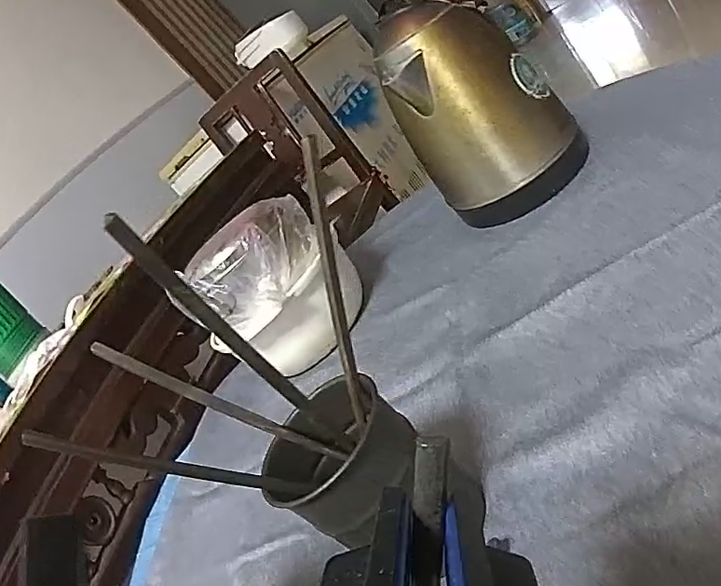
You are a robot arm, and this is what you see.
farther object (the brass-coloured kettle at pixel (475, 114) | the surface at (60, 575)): the brass-coloured kettle at pixel (475, 114)
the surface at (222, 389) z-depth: 72.4 cm
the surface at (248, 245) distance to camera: 54.2 cm
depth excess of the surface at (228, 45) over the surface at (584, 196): 228.3 cm
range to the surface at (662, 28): 227.4 cm
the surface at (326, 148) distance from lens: 172.6 cm
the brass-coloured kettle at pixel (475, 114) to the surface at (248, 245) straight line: 24.2 cm
